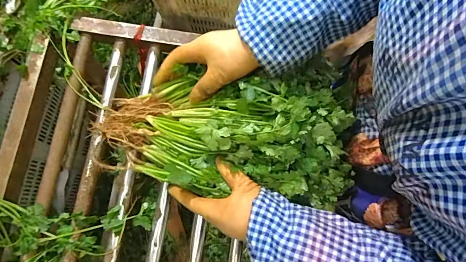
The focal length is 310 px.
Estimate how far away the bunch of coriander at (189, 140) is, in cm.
43.4
